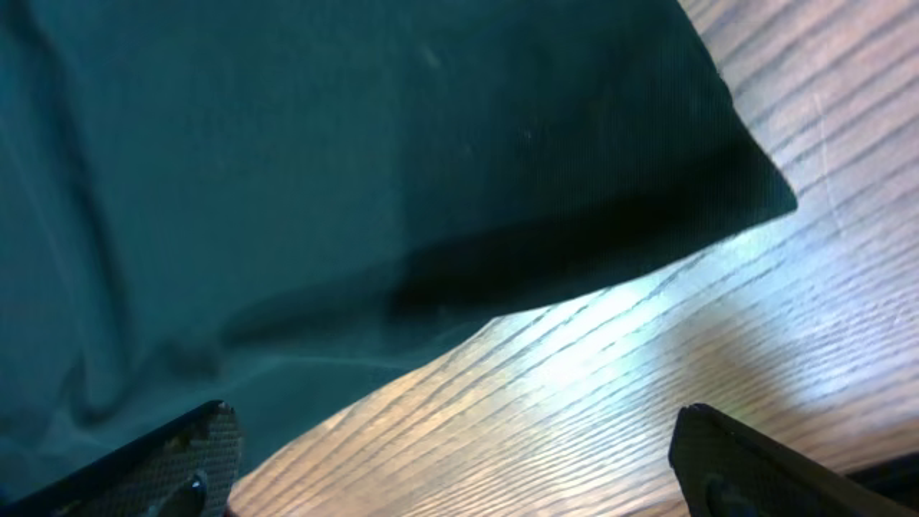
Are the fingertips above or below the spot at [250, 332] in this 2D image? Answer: Below.
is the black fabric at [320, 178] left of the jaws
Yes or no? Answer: Yes.
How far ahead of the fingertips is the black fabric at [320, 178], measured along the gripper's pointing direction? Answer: 4.0 inches.
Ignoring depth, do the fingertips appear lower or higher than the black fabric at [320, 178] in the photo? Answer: Lower.
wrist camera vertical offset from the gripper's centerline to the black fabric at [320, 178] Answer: Up by 1.0 inches.
